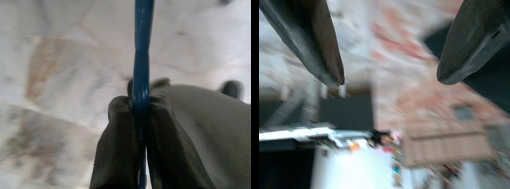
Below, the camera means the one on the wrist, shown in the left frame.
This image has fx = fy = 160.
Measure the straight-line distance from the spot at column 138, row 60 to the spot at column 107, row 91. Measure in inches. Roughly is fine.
21 inches.
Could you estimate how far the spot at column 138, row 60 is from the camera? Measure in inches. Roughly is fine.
3 inches.
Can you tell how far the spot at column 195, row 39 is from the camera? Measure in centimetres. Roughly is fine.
54 centimetres.
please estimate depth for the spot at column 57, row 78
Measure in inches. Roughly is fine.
25 inches.
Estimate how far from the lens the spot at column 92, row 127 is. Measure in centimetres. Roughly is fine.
64 centimetres.
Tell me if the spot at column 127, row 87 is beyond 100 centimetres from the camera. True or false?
False.
